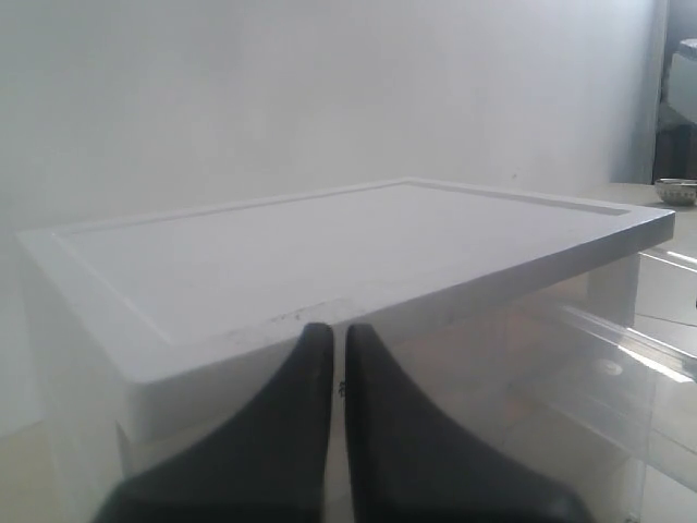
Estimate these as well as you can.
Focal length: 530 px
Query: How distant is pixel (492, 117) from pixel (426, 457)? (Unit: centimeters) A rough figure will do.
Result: 108 centimeters.
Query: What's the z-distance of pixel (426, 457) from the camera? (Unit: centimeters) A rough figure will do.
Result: 6 centimeters.
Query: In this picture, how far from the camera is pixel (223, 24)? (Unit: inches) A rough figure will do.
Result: 23 inches.
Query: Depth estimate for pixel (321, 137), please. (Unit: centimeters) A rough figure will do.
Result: 73 centimeters.
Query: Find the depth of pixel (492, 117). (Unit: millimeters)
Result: 1074 millimeters.
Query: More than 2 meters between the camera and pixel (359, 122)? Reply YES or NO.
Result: NO.
